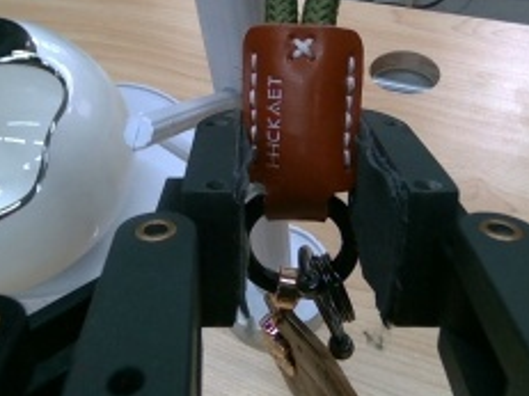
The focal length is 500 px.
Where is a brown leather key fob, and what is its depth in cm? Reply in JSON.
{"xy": [301, 58], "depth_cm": 9.1}
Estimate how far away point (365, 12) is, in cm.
41.8
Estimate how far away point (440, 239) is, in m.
0.075
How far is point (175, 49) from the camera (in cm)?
40.8
